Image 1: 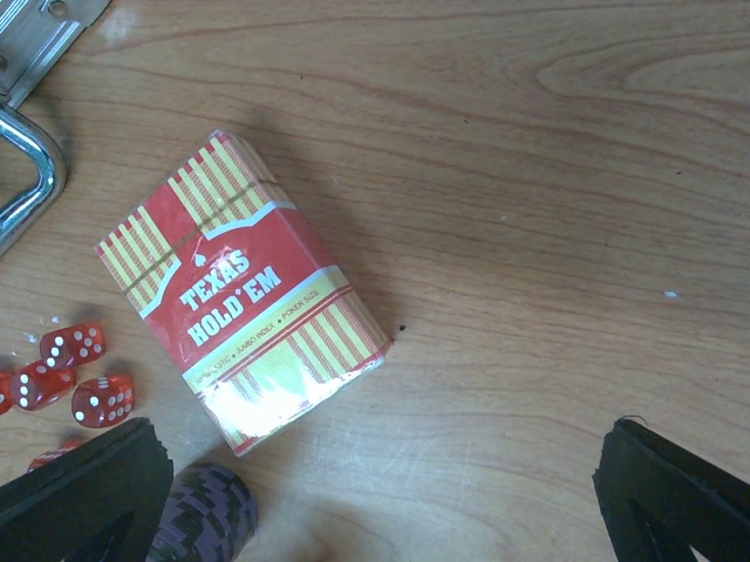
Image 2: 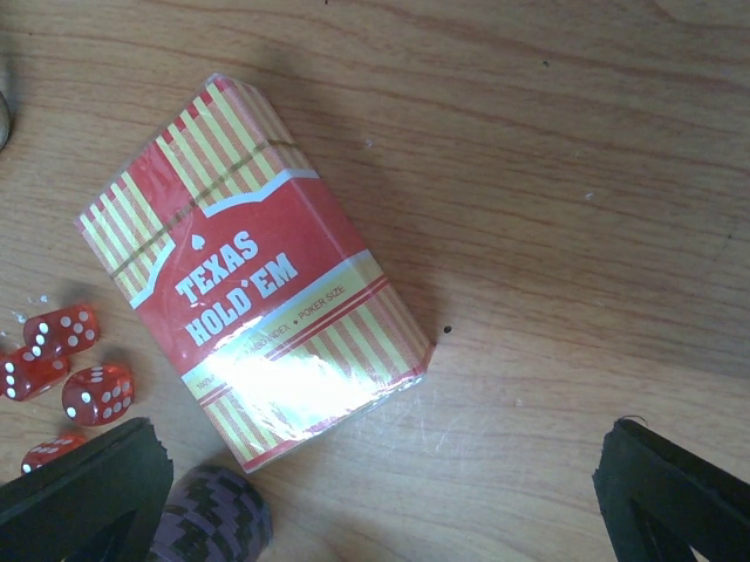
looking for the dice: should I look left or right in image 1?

Left

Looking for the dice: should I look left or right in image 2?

Left

